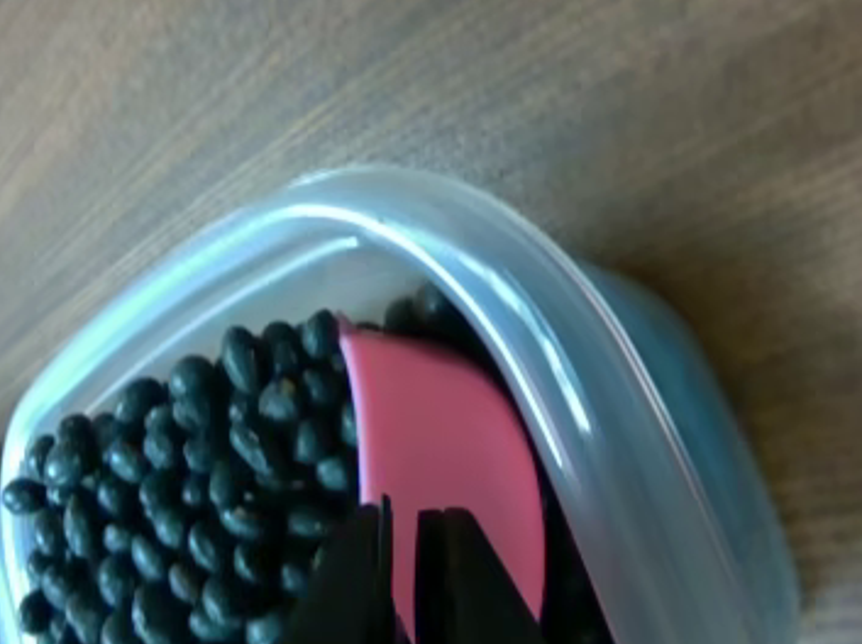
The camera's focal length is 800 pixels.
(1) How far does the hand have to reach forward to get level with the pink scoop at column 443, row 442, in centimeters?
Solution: 1.9 cm
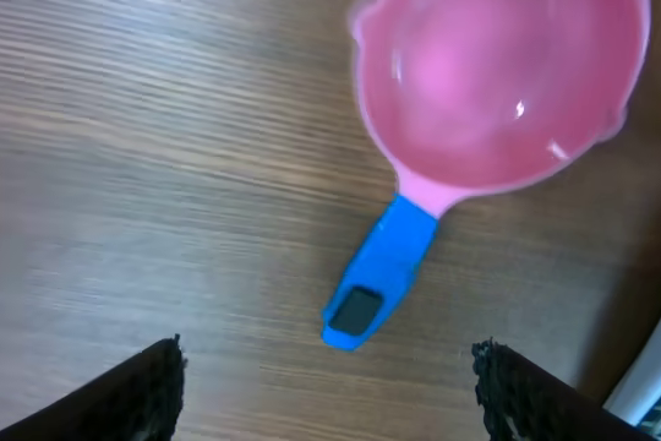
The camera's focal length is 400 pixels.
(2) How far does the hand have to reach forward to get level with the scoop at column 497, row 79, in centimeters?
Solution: 7.6 cm
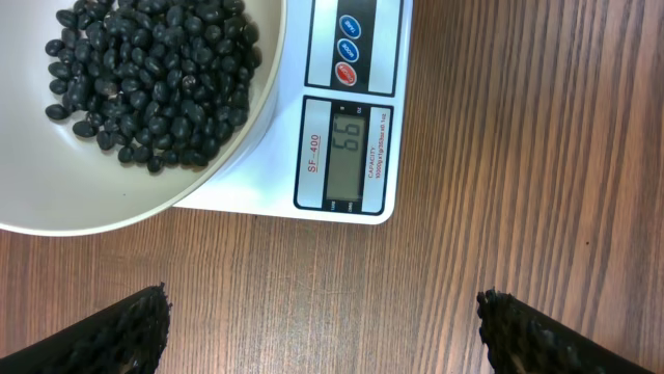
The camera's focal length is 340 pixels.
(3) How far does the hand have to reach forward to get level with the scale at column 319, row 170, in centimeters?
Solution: 11.6 cm
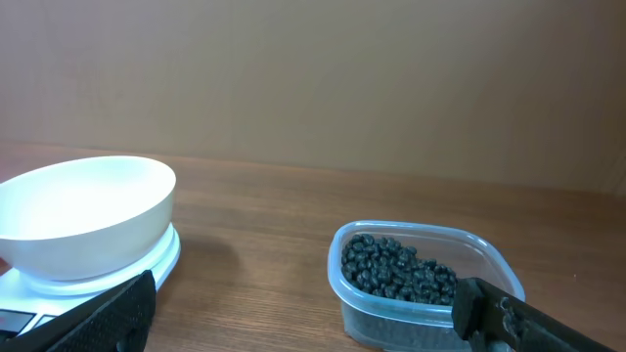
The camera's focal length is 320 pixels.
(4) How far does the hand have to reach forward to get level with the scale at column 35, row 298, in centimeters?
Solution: 13.8 cm
